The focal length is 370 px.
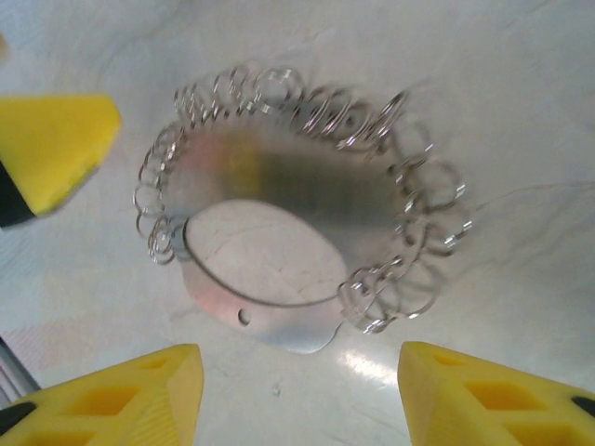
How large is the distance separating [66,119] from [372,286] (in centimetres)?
15.6

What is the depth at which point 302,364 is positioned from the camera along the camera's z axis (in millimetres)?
172

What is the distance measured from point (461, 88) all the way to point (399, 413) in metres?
0.123

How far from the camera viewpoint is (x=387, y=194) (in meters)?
0.142

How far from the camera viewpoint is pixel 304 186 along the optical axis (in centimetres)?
16.7

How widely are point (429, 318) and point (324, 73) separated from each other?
0.109 meters

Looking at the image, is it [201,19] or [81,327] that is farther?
[81,327]

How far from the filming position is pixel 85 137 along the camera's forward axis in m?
0.170

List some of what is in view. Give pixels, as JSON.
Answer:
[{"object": "keyring", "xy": [288, 200]}]

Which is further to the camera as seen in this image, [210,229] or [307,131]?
[210,229]

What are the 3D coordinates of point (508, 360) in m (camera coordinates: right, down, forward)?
(0.070, 0.045, 0.119)

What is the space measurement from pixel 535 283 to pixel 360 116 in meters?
0.087

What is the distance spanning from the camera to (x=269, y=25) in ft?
0.579

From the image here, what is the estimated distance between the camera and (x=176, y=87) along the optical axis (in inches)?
8.90

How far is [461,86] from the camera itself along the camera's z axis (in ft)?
0.406

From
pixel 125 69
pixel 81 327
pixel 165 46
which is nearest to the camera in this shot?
pixel 165 46

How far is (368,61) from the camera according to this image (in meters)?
0.145

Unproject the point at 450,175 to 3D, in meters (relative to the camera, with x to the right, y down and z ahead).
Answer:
(0.055, -0.017, 0.127)
